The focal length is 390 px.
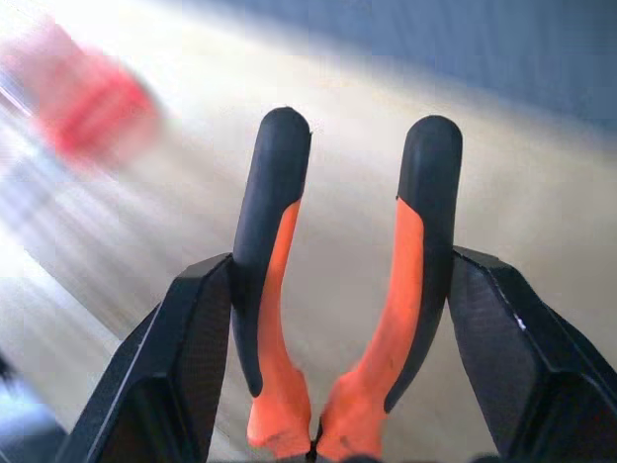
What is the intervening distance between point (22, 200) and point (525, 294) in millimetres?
305

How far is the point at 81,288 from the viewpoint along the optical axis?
9.03 inches

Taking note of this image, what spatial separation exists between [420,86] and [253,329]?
195 mm

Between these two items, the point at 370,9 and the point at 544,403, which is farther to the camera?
the point at 370,9

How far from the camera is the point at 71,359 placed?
0.21 m

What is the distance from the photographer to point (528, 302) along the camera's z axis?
7.1cm

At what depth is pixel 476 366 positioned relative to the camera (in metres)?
0.08

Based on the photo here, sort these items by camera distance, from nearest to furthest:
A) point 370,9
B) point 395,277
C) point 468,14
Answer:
point 395,277, point 468,14, point 370,9

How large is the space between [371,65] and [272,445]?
221mm

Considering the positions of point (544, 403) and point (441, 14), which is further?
point (441, 14)

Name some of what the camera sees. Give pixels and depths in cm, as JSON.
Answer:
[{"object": "orange-and-black pliers", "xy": [278, 239], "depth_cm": 9.1}]

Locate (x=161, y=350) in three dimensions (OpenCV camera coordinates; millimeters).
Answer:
(-24, 20, 64)

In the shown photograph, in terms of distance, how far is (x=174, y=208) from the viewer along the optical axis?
23.6 cm

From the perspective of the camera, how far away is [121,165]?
0.841ft

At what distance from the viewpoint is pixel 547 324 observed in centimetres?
6.7

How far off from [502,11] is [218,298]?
0.18 metres

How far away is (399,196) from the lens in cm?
9.4

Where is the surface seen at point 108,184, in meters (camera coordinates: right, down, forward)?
(-0.131, -0.031, 0.253)
